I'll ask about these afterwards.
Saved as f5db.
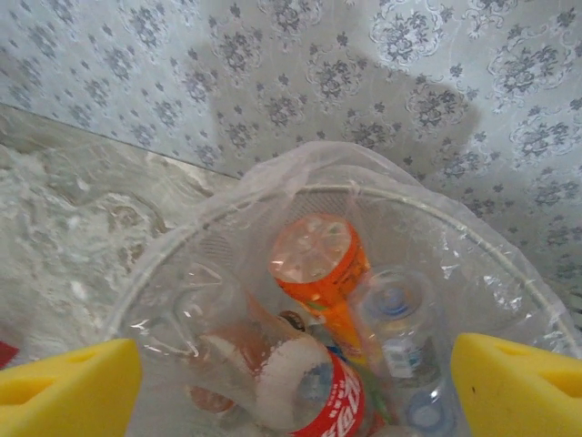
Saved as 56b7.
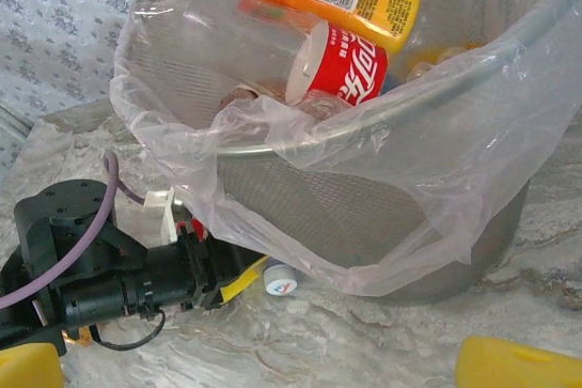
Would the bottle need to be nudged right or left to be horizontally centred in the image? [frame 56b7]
Right.
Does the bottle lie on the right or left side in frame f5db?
Right.
